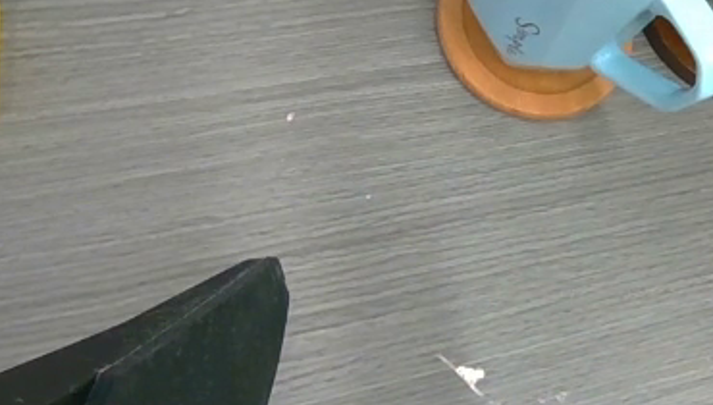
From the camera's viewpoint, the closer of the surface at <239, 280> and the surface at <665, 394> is the surface at <239, 280>.
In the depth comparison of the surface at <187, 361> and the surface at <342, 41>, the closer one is the surface at <187, 361>.
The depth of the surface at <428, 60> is 36cm.
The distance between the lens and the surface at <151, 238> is 34cm.
